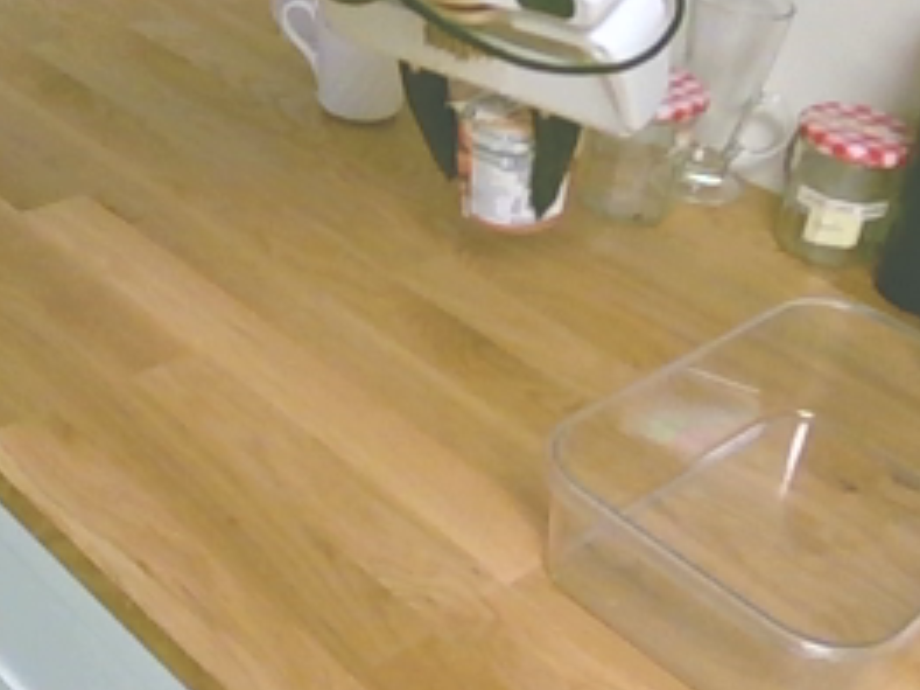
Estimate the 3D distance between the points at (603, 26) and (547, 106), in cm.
8.7
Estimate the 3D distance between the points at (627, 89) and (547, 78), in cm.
4.9
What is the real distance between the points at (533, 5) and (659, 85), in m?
0.08
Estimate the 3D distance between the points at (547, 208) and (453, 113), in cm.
7.7
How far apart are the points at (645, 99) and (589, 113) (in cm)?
3.2
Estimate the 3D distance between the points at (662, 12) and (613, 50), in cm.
3.8
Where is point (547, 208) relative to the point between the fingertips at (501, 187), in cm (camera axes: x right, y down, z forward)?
2.3, 1.8, -3.0
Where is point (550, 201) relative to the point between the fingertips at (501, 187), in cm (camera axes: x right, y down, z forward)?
2.5, 1.4, -3.1
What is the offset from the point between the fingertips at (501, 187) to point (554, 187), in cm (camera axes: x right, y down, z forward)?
2.6, 0.7, -4.1
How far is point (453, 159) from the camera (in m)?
0.82
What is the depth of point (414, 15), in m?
0.71
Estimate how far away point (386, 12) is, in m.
0.72
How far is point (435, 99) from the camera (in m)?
0.77
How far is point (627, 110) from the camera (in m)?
0.67
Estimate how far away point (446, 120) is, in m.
0.79
